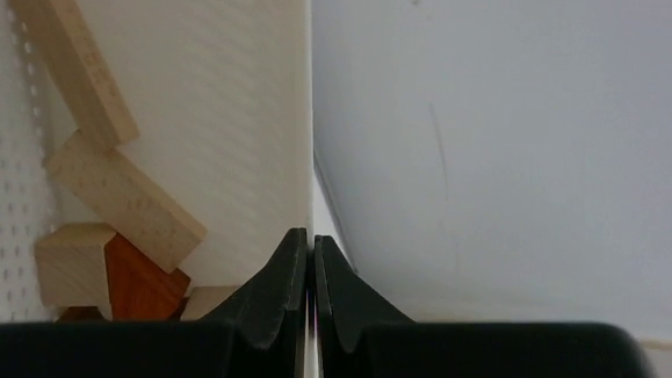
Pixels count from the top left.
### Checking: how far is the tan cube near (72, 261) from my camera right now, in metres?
0.218 m

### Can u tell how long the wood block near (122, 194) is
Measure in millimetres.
81 mm

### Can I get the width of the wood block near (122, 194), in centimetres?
3.2 cm

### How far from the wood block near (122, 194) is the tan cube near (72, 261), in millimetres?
39 mm

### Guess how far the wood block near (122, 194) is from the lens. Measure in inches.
8.9 in

